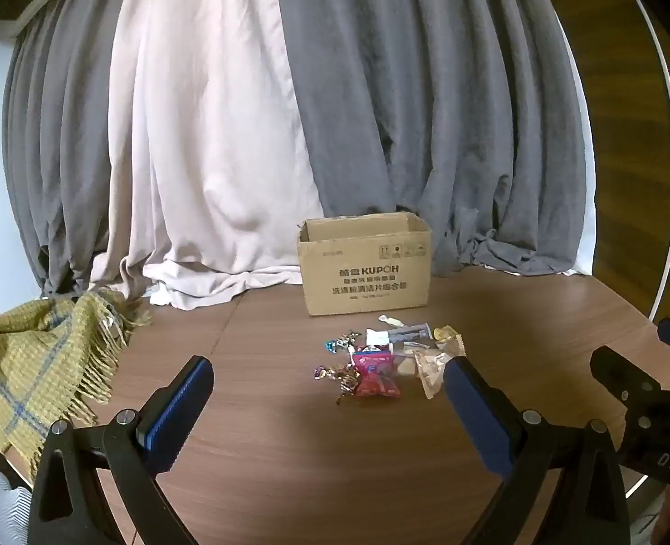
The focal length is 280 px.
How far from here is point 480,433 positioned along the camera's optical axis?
0.069 m

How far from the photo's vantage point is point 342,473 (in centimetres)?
23.4

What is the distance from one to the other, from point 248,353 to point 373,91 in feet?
1.789

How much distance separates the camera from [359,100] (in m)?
0.458

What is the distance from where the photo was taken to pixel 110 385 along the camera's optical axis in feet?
1.134

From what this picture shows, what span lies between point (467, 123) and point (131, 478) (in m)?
0.696

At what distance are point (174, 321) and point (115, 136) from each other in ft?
1.475

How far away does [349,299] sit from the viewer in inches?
19.63

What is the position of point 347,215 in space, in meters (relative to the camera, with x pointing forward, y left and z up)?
(0.613, -0.028, 0.128)

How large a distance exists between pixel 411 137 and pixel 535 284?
0.432 metres

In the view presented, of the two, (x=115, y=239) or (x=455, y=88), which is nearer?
(x=455, y=88)

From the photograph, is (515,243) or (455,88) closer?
(455,88)

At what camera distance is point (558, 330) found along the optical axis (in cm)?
37.6

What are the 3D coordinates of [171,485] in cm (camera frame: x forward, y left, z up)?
(20.6, 18.5, -24.1)

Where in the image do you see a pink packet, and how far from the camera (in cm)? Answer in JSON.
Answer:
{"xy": [375, 374], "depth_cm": 33.6}

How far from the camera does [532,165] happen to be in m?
0.460

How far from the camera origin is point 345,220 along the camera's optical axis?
578 millimetres

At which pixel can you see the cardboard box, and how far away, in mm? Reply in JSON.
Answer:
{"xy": [366, 265], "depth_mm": 467}

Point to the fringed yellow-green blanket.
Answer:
[37, 361]

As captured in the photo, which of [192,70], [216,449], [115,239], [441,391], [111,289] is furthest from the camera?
[111,289]
